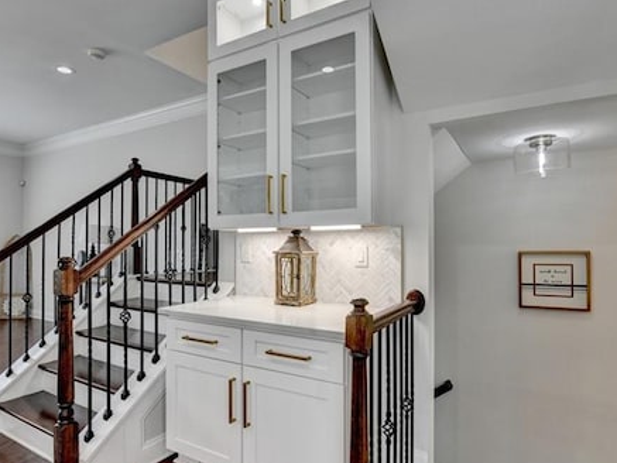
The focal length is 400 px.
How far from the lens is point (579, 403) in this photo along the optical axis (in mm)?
2771

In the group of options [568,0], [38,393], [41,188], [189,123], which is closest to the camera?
[568,0]

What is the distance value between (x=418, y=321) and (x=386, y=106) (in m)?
1.11

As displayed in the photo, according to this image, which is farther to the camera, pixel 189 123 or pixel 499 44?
pixel 189 123

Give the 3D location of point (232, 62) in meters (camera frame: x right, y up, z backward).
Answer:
(-0.43, 0.95, -2.32)

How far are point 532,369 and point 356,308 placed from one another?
2.30 metres

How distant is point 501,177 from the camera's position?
121 inches

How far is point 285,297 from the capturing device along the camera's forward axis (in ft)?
7.57

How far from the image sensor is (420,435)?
82.0 inches

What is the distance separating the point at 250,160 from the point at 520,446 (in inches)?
114

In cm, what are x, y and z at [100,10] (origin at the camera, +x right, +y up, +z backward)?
(-132, 141, -267)

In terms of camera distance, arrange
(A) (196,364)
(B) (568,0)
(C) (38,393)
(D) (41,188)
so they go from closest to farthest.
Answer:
(B) (568,0), (A) (196,364), (C) (38,393), (D) (41,188)

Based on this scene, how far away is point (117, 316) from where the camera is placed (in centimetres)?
310

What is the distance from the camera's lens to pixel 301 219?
207 cm

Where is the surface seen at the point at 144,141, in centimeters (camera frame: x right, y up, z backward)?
(-192, 105, -486)

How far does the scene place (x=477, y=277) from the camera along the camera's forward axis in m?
3.19

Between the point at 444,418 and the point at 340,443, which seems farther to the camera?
the point at 444,418

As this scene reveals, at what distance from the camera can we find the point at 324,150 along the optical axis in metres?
2.11

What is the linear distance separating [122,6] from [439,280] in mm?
2997

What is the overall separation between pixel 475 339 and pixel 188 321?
2284mm

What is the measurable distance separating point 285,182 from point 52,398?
2.14m

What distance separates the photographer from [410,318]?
6.60 ft

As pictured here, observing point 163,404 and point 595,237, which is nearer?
point 163,404
